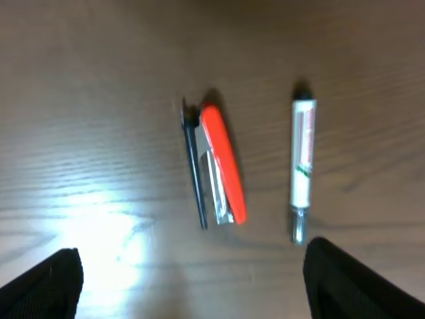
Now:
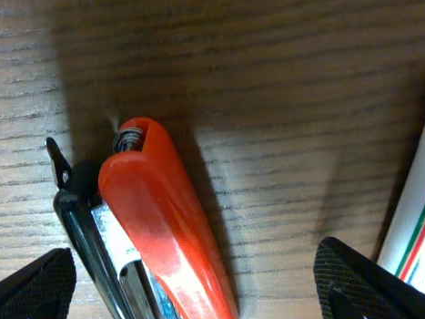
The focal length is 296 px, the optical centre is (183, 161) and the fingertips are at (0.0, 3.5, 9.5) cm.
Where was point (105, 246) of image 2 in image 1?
[196, 147]
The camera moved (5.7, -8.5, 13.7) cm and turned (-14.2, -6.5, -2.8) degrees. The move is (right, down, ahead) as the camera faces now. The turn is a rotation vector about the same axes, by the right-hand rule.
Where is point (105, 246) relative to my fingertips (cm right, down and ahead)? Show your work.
In image 1: (196, 147)
Lens distortion: small
Without the rotation = (196, 147) rotated by (14.2, 6.5, 2.8) degrees = (234, 72)
Shift in y = 72 - 246 = -174 px
Pixels from centre = 72 - 161 = -89 px
Depth = (focal length * move down - pixels from centre * move ahead) / shift = (296 * (-8.5) - (-89) * 13.7) / (-174) = (-2516 - (-1219.3)) / (-174) = -1296.7 / (-174) = 7.5 cm
Right of the camera = (x - centre x) * depth / focal length = (105 - 183) * 7.5 / 296 = -2.0 cm
Down from the camera = (y - centre y) * depth / focal length = (246 - 161) * 7.5 / 296 = 2.2 cm
Offset = (right, down, depth) - fingertips = (-2.0, 2.2, 7.5) - (0.0, 3.5, 9.5) = (-2.0, -1.3, -2.0) cm
Between the fingers? no
